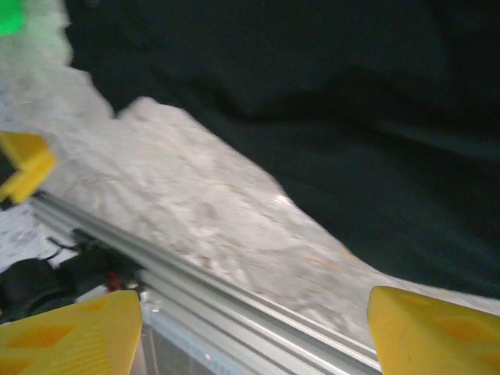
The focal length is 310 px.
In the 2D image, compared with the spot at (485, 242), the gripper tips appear lower.
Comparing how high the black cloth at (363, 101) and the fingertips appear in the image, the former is higher.
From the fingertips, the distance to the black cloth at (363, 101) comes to 14.9 centimeters.
